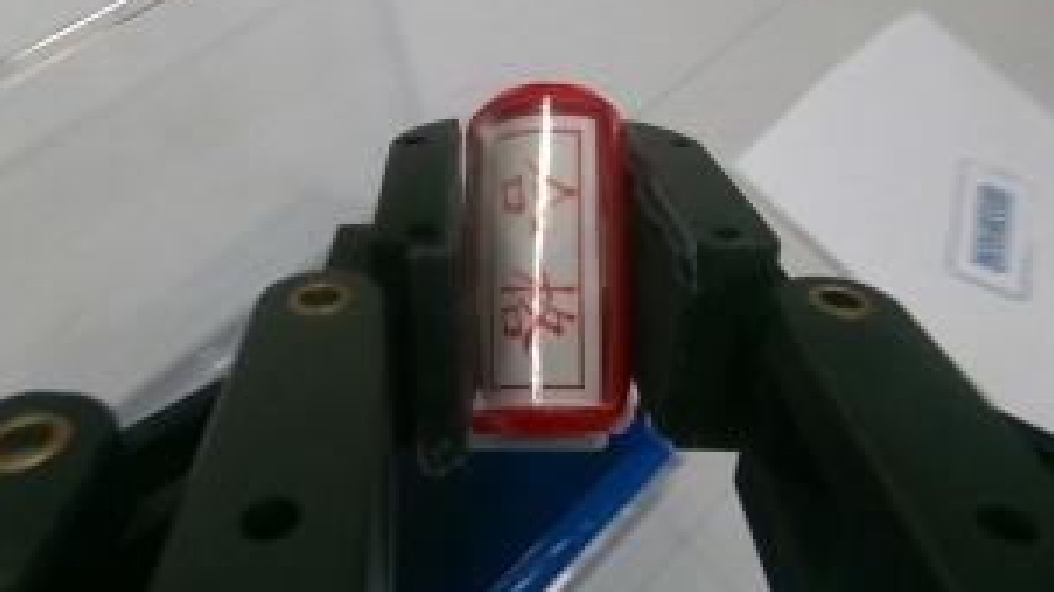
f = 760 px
whats closer to the camera the red cylindrical stamp at (544, 183) or the small blue-outlined box at (989, 260) -> The red cylindrical stamp is the nearer one.
Not the length, the width: how wide is the small blue-outlined box at (989, 260), in centimetres? -> Approximately 2.4 centimeters.
